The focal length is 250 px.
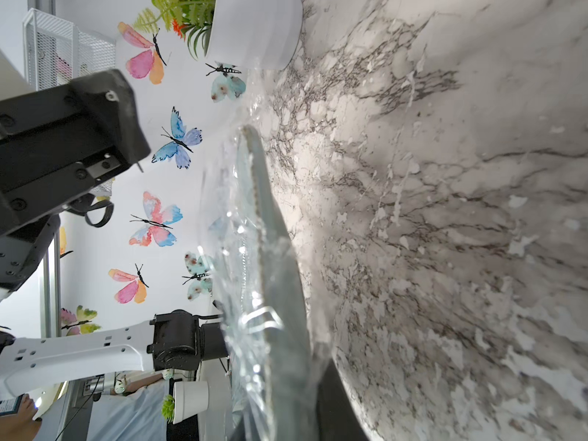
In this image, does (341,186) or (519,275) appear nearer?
(519,275)

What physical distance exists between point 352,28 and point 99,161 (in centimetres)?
24.8

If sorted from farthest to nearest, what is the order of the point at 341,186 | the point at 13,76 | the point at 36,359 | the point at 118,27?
the point at 118,27, the point at 36,359, the point at 341,186, the point at 13,76

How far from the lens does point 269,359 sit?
62mm

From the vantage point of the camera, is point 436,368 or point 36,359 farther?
point 36,359

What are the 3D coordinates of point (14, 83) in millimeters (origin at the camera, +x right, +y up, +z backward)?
(-172, 79, -148)

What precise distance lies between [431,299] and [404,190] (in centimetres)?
6.9

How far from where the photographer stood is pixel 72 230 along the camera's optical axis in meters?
0.599

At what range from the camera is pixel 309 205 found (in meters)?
0.289

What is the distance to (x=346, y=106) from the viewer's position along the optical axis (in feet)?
0.786

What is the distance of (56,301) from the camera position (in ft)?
1.921

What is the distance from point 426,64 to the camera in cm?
16.6

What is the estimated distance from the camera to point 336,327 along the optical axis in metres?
0.231

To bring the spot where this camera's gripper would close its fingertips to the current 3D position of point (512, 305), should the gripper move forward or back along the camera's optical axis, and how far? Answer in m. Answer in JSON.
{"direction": "forward", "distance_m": 0.023}

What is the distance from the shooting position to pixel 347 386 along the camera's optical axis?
21.3 cm

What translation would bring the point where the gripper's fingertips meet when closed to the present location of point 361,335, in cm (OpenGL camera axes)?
(5.6, -3.7, -10.7)

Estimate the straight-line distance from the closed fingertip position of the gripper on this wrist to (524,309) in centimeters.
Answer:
10.8

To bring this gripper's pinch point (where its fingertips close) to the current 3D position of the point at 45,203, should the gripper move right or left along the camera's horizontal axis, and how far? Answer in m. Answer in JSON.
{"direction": "left", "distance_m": 0.154}

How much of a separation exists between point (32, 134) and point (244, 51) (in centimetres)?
26.0

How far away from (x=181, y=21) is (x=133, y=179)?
440 mm

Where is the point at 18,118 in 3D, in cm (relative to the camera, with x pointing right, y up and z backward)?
(-16.6, 5.7, -14.5)

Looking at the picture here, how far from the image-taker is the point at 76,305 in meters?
0.643

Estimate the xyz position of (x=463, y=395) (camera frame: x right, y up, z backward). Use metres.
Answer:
(0.091, -0.087, -0.134)

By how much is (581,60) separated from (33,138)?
0.943 feet

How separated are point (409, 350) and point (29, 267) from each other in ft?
1.116

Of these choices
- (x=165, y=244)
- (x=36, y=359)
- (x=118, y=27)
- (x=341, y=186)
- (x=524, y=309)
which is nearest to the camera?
(x=524, y=309)

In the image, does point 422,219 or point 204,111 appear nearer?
point 422,219
